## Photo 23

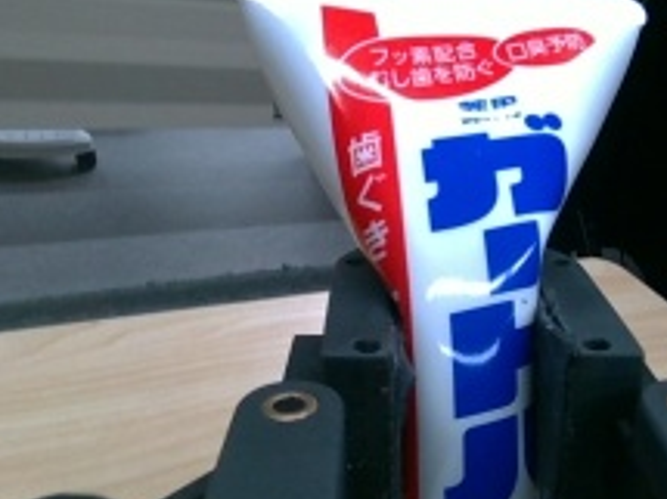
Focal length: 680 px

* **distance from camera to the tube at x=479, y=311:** 8.7 cm
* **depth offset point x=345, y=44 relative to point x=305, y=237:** -170.6 cm
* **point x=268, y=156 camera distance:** 219.2 cm
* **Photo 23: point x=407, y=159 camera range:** 8.6 cm
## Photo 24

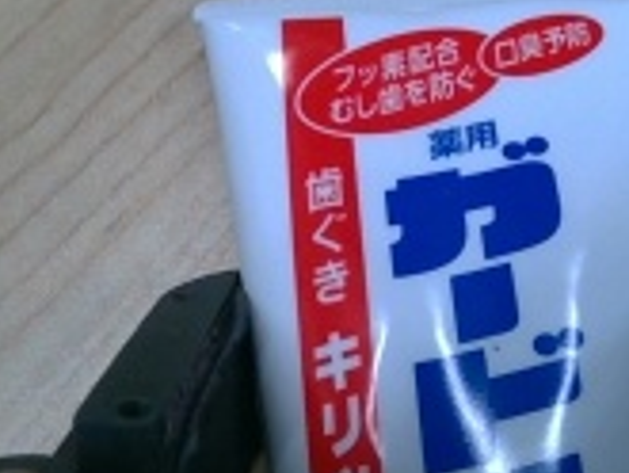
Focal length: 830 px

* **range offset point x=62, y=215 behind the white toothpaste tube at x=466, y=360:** 2.8 cm
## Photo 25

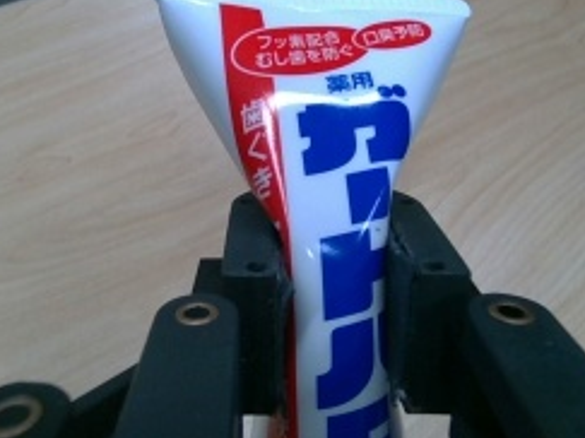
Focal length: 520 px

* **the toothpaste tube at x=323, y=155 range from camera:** 8.7 cm
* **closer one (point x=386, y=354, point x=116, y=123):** point x=386, y=354
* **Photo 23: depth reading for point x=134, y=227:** 171.0 cm
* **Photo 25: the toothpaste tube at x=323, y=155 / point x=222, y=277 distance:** 2.6 cm
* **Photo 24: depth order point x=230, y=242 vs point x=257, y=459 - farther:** point x=230, y=242
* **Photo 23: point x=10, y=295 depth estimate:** 141.5 cm
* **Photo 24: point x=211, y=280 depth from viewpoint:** 9.0 cm
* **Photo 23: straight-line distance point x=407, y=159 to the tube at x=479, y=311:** 2.2 cm
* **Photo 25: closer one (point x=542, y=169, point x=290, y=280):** point x=290, y=280
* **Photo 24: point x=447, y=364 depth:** 8.6 cm
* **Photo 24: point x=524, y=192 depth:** 9.2 cm
